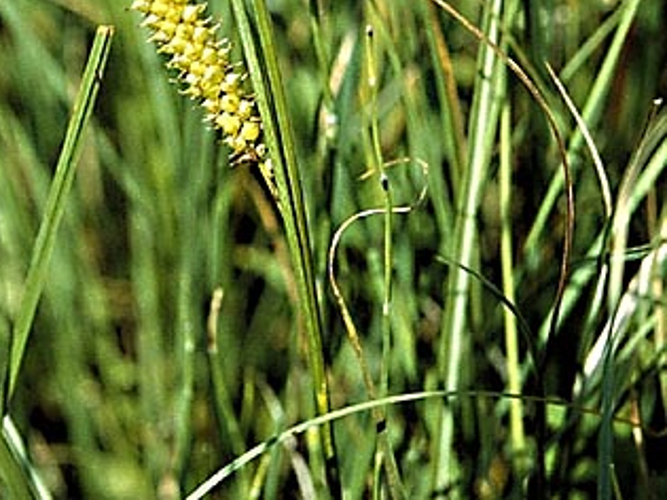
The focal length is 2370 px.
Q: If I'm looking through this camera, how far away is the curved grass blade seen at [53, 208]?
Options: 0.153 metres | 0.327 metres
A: 0.327 metres
